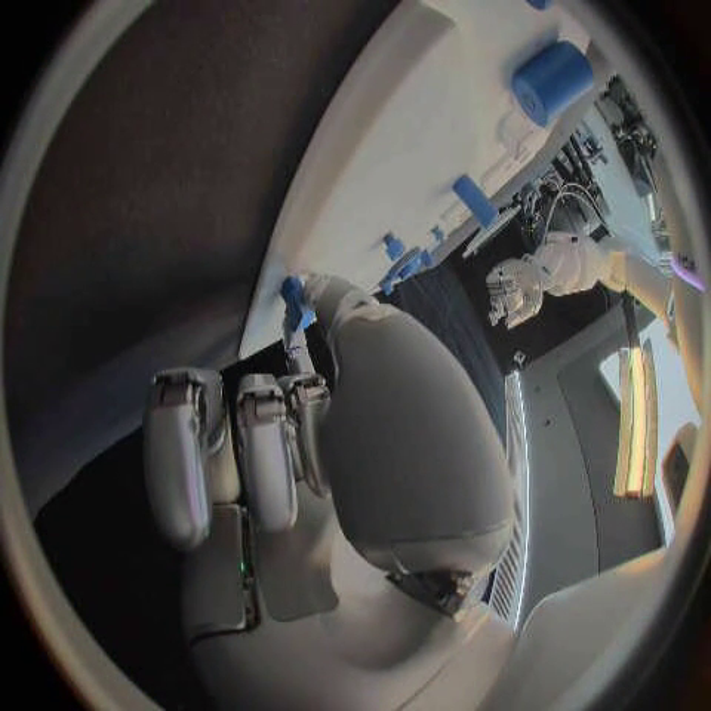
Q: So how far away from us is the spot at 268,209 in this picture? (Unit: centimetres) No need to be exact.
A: about 8 cm
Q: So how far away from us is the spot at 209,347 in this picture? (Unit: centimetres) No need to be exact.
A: about 13 cm
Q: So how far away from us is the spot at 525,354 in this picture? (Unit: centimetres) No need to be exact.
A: about 222 cm
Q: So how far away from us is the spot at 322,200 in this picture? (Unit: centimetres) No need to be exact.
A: about 7 cm
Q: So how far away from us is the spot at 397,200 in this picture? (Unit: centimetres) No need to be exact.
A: about 10 cm
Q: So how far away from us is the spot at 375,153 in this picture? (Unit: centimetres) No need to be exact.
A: about 6 cm
